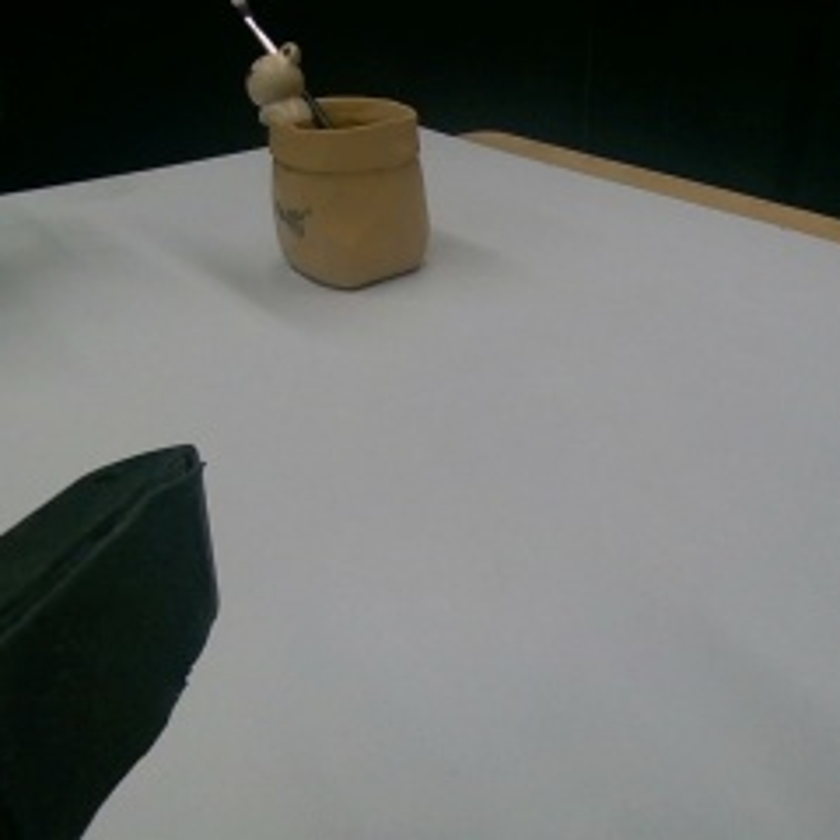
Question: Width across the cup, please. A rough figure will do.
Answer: 7cm

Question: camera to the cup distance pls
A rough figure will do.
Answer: 35cm

